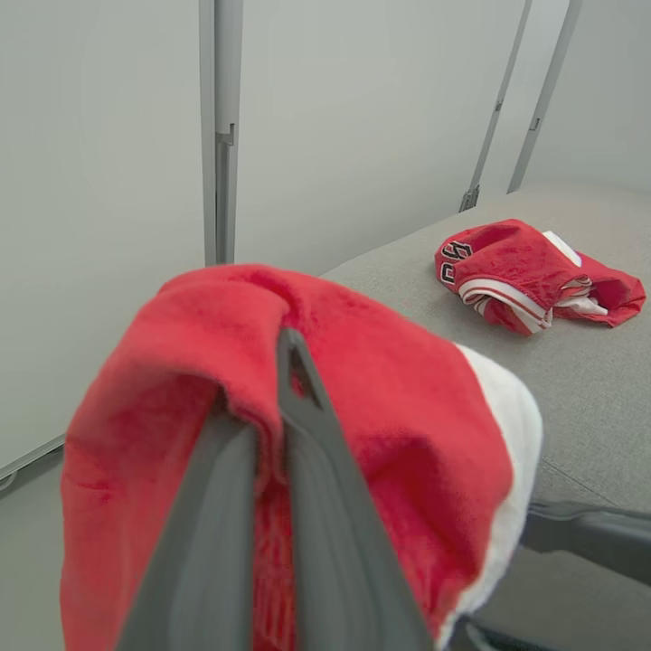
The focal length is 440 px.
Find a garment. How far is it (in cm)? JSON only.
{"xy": [513, 269], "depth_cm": 44.5}
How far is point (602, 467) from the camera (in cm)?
36.3
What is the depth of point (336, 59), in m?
0.781
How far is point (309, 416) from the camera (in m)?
0.072
